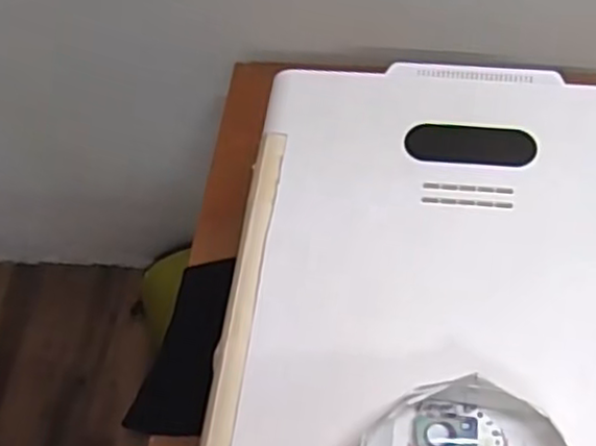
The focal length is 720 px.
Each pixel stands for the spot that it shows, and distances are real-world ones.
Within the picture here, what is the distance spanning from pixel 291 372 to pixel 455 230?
0.192 meters

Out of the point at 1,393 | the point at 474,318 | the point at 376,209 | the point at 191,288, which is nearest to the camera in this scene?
the point at 474,318

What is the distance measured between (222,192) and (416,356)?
392mm

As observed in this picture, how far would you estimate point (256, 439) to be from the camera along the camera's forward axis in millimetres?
571

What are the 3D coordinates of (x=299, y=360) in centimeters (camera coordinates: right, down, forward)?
(0.2, 11.6, 59.7)

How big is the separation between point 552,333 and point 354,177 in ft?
0.759

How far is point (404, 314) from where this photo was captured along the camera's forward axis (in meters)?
0.600

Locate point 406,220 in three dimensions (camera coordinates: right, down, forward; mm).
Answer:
(99, -2, 646)

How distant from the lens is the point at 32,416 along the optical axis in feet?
5.308

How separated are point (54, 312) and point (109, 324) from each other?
0.148 meters

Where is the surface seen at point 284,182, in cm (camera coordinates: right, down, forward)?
(-1.1, -3.7, 68.2)

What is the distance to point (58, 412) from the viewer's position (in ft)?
5.255

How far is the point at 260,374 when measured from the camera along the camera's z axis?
59.7 cm

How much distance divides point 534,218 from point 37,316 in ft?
4.668

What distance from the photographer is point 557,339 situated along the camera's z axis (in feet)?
1.845

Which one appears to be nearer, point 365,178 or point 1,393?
point 365,178

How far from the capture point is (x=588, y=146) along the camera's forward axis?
65.1 cm

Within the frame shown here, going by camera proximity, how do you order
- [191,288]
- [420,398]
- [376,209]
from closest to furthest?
[420,398] → [376,209] → [191,288]

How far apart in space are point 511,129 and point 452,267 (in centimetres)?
15.8

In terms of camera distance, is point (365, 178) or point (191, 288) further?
point (191, 288)

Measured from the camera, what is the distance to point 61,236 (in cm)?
178.7

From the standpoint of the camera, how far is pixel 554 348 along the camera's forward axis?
55.9 centimetres

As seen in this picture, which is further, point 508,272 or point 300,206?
point 300,206
